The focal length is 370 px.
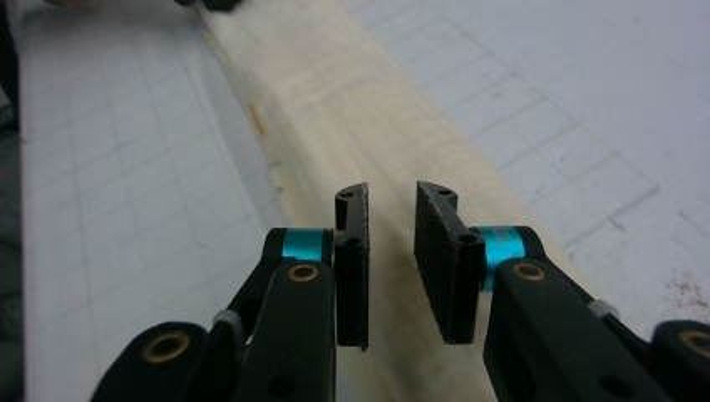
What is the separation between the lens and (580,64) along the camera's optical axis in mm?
172

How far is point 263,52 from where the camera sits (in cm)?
20.1

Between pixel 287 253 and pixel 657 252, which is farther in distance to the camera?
pixel 657 252

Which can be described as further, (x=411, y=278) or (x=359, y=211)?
(x=411, y=278)

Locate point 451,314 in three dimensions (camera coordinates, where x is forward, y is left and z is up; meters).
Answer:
(0.077, -0.021, -0.024)

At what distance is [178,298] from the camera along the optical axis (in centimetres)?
14.2

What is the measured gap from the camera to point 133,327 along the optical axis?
13.8cm

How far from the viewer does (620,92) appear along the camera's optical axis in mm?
161

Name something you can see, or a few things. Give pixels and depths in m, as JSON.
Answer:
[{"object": "cloth", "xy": [335, 92], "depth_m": 0.178}]

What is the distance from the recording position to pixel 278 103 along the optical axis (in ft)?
0.583

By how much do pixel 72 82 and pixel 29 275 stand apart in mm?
131

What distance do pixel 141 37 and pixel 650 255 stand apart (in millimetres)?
298

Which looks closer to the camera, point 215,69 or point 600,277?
point 600,277

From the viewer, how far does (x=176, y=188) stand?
170 mm

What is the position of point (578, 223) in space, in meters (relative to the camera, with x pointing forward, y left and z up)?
(0.133, -0.083, -0.009)

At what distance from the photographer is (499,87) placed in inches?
6.77

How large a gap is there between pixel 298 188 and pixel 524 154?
97 mm

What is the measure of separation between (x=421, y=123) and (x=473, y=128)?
0.023 metres
